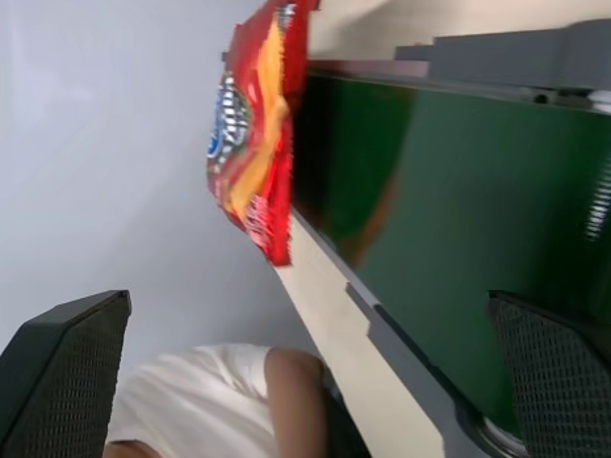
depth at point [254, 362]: 78.8 centimeters.
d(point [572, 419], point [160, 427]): 76.2 centimeters.
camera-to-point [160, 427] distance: 74.1 centimeters.
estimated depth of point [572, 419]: 7.5 centimeters.
